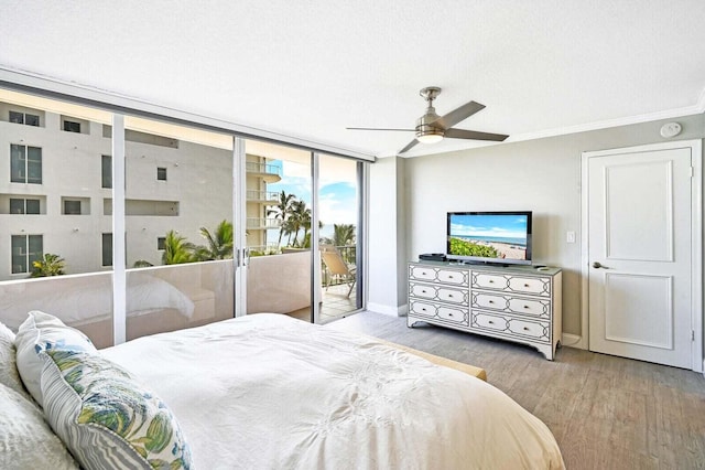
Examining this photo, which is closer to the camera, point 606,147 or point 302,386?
point 302,386

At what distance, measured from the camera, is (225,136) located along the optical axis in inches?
140

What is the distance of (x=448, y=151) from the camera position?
473 cm

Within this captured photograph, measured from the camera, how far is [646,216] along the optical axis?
3369 mm

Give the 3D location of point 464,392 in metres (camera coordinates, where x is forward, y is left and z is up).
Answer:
(1.36, -0.44, -0.62)

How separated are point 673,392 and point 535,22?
3047mm

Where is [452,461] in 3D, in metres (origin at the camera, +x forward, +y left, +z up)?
(1.07, -0.31, -0.71)

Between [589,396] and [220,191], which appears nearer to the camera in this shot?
[589,396]

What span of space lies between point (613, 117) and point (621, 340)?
7.43 ft

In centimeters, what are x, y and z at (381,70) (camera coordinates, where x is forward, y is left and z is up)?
(236, -20, 114)

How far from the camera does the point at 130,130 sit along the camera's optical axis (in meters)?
2.92

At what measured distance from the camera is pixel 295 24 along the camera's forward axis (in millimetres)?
1836

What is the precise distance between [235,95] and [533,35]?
2177mm

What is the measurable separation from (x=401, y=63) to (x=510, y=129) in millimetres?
2175

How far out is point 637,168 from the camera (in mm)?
3420

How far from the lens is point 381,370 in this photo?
5.29 ft

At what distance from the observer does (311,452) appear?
3.40ft

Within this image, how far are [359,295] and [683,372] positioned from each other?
3714 mm

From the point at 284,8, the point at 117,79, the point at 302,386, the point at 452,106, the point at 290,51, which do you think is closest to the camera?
the point at 302,386

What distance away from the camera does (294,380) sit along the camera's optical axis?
1.44 metres

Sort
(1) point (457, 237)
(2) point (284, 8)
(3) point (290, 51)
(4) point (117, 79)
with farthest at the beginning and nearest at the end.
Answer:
(1) point (457, 237), (4) point (117, 79), (3) point (290, 51), (2) point (284, 8)

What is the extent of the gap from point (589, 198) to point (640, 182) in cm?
43

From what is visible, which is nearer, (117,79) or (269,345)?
(269,345)
